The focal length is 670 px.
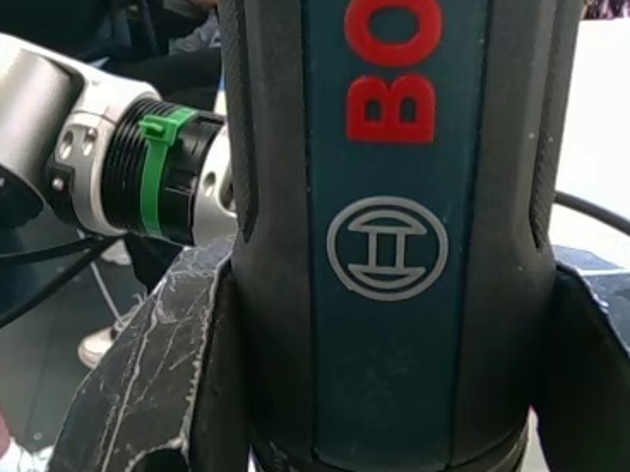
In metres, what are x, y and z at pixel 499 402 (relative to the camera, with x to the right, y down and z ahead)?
(0.021, 0.019, 0.079)

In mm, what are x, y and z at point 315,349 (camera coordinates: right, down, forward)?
(0, 12, 75)

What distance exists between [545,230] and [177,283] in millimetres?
41

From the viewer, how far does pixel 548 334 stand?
0.08 m

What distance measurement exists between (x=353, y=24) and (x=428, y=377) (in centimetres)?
3.9

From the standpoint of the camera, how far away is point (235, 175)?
73mm

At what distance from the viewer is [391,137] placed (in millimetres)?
62

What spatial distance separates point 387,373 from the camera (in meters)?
0.07

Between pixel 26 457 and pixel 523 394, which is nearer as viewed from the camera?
pixel 523 394

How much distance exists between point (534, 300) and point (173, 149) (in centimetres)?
21.8

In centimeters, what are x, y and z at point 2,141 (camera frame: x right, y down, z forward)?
(-12.5, -3.8, 27.1)

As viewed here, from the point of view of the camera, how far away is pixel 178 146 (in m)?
0.27

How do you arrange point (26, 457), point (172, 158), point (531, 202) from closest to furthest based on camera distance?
point (531, 202) < point (172, 158) < point (26, 457)

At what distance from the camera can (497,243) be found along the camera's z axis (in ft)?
0.22

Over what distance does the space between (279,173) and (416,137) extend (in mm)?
14

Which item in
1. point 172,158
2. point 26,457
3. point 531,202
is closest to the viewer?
point 531,202

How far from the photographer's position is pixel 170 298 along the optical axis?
0.07 metres

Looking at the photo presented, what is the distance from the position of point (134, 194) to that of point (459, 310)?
0.748 ft

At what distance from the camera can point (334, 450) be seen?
0.08 meters

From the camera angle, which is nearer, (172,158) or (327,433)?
(327,433)

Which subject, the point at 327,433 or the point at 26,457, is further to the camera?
the point at 26,457

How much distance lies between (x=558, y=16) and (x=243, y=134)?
3.2 cm

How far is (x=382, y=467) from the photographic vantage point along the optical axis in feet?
0.27
